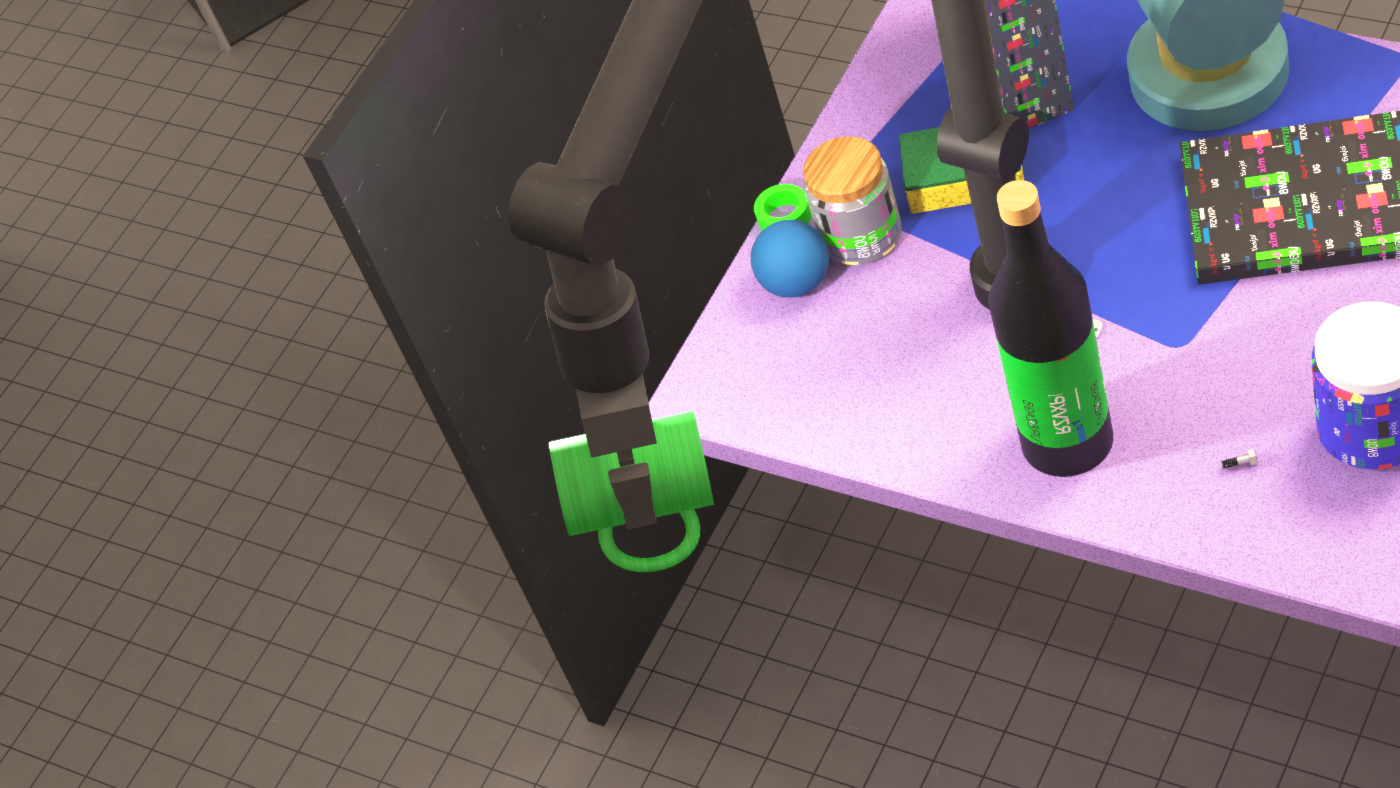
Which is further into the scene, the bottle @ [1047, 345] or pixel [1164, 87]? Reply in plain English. From the camera's viewpoint, the farther of the bottle @ [1047, 345] and pixel [1164, 87] is pixel [1164, 87].
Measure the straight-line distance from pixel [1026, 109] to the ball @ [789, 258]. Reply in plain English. The actual distance between pixel [1026, 109] and the ball @ [789, 258] is close to 0.27 metres.
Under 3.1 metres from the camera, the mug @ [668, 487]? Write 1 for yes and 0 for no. 1
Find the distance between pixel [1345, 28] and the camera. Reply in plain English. Relative to the camera, pixel [1345, 28] sits at a depth of 3.23 metres.
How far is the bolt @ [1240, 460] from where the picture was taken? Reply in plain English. The bolt @ [1240, 460] appears at a camera distance of 2.11 metres.
